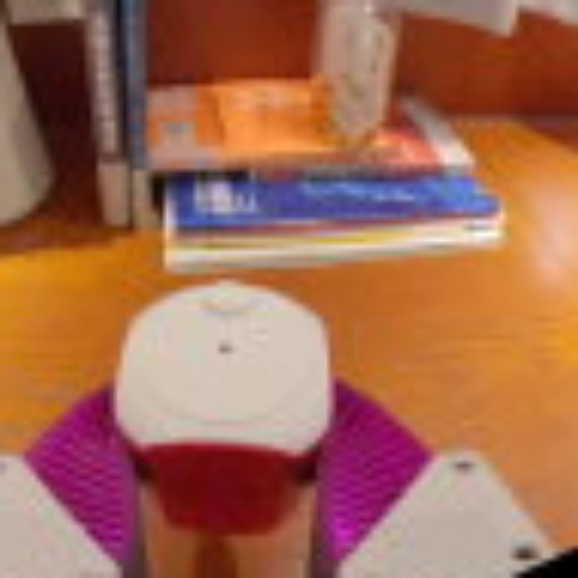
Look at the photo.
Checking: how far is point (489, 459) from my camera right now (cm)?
~31 centimetres

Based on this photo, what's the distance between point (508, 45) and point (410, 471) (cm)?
~61 centimetres

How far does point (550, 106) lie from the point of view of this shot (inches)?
~25 inches

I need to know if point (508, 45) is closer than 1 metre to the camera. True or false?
true

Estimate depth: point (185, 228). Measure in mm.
~399 millimetres

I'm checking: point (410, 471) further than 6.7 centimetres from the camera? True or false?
true

